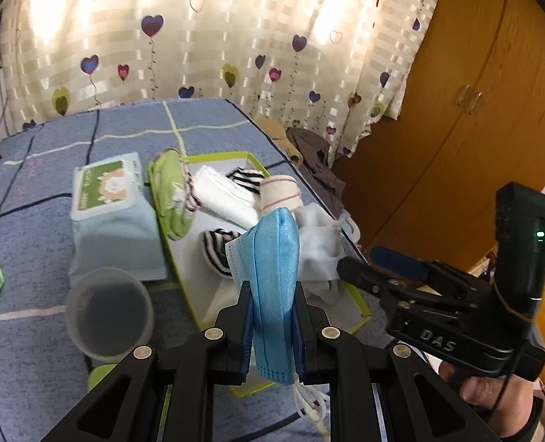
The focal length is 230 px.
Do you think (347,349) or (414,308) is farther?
(414,308)

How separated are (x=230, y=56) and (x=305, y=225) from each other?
1.916ft

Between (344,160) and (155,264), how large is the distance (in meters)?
1.029

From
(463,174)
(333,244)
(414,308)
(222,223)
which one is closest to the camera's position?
(414,308)

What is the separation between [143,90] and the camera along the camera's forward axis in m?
0.500

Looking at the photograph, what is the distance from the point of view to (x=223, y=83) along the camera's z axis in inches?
23.85

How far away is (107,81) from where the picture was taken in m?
0.382

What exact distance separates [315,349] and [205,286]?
0.165 metres

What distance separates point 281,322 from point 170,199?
164mm

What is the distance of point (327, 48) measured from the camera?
63.1 centimetres

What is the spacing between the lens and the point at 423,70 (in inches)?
24.48

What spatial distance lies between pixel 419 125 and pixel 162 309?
97.5 cm

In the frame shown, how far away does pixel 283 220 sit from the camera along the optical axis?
10.8 cm

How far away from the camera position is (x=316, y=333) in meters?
0.077

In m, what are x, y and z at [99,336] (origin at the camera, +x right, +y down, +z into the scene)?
(-0.115, 0.076, 0.109)

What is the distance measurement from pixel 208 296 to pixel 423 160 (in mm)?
899

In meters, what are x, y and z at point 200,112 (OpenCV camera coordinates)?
(-0.161, -0.248, 0.473)

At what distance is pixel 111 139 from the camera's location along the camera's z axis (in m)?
0.331

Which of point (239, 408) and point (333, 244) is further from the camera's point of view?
point (333, 244)

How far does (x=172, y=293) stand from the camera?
20.0 cm

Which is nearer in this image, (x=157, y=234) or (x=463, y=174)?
(x=157, y=234)

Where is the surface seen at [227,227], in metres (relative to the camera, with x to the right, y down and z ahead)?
(-0.053, 0.007, 0.274)

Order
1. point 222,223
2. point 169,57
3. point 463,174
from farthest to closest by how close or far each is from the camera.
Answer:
point 463,174 → point 169,57 → point 222,223
